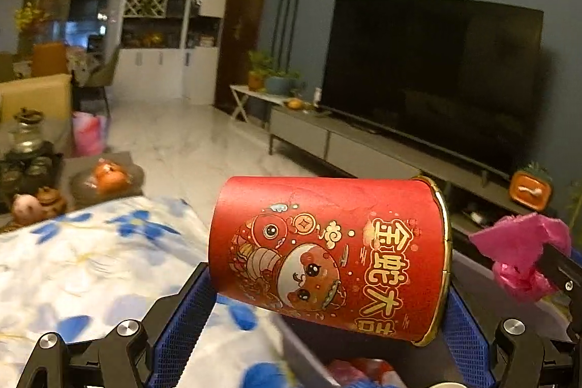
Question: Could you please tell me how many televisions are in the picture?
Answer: One television

Question: What distance separates the floral cloth located at 71,284 from the camera? I need it in cm.
Answer: 20.2cm

Question: How long would a straight line from the floral cloth located at 71,284 to the red paper cup located at 330,256 be? I need it in cm.
Answer: 26.6cm

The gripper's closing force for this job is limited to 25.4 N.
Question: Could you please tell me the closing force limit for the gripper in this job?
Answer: The gripper's closing force is limited to 25.4 N.

Question: The red paper cup located at 330,256: how wide? I need it in cm.
Answer: 4.9cm

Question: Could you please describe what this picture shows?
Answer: A gripper holds a decorated paper cup on its side in a living room, with a floral cloth, a grey bin, a television and some potted plants around it.

